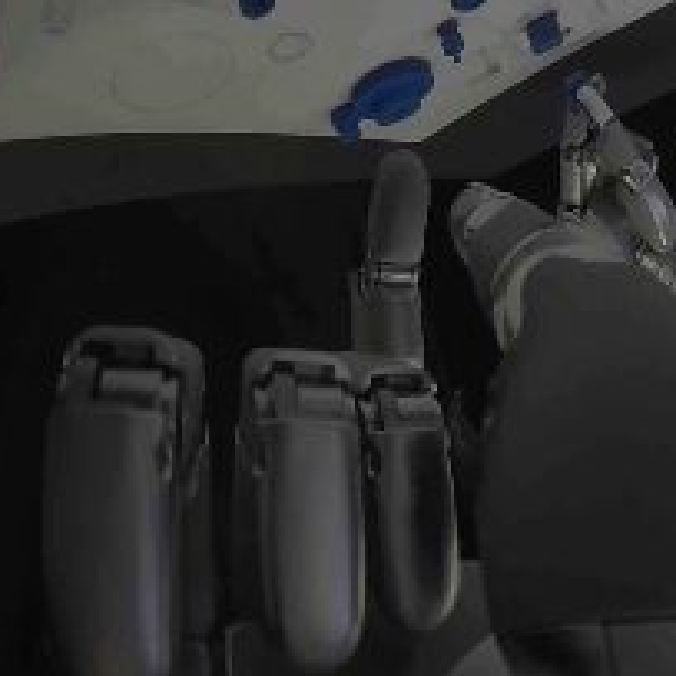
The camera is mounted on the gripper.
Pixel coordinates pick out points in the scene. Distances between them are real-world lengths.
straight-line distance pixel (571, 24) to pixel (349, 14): 185 millimeters
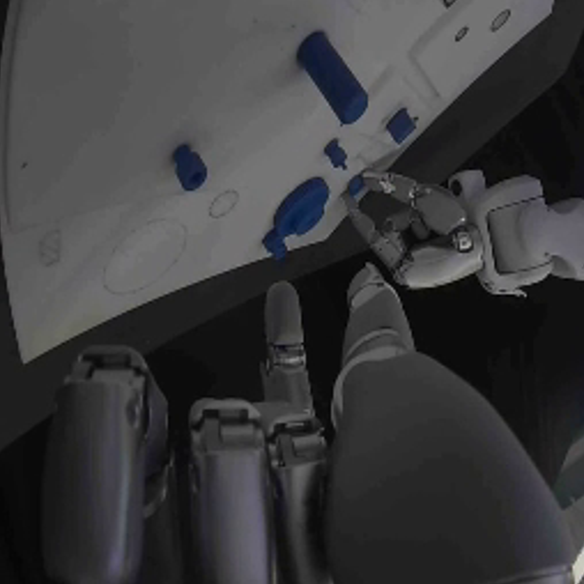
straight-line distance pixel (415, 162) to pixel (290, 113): 349 millimeters
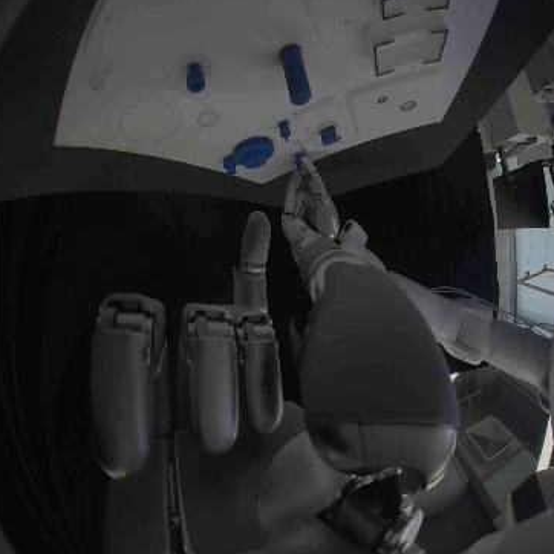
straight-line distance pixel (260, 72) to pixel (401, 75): 156 millimeters
